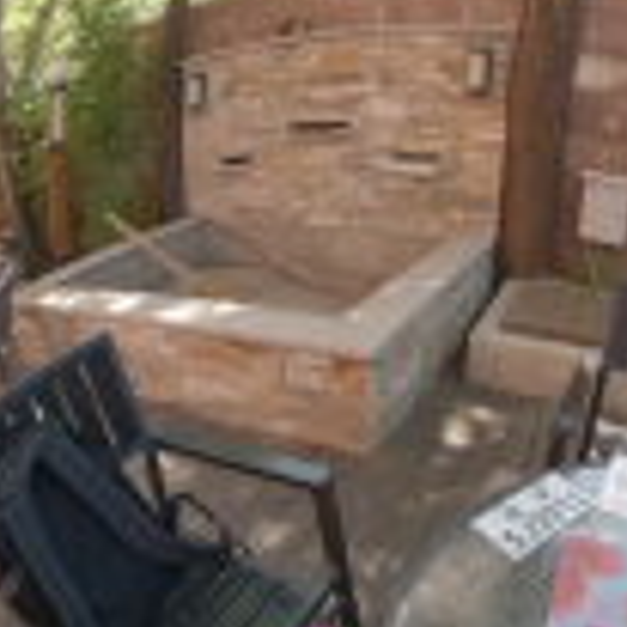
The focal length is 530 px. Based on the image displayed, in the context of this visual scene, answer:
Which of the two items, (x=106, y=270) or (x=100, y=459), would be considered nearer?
(x=100, y=459)

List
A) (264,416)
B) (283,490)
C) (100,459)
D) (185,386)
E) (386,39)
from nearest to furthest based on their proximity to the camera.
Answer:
1. (100,459)
2. (283,490)
3. (264,416)
4. (185,386)
5. (386,39)

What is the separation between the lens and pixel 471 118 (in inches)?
120.88

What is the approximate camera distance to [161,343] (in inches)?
91.36

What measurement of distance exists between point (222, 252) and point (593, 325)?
115.68 inches

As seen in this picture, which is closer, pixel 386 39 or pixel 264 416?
pixel 264 416

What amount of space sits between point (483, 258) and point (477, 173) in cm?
59.9

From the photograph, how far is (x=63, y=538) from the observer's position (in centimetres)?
79.7

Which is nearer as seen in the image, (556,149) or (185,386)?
(185,386)

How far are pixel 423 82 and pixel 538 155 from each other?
0.879m

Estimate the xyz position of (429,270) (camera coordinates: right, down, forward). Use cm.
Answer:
(55.9, -21.9, 260.2)

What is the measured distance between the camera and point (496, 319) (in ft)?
8.106

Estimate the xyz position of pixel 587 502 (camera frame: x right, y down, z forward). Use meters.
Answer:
(0.376, 0.255, 0.634)

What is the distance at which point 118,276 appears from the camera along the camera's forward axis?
3.589 metres

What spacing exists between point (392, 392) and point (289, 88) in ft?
8.349

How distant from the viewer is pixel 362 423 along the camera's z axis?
74.90 inches

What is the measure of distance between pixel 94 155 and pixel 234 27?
1443 millimetres

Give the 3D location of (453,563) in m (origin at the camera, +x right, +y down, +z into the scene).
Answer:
(0.160, 0.295, 0.567)

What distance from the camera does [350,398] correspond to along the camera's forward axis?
74.47 inches

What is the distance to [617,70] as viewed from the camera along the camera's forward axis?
2.681m

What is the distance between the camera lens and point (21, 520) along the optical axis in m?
0.728

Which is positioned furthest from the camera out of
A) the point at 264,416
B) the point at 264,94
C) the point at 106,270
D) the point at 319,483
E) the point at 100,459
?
the point at 264,94

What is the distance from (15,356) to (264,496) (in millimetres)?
2358
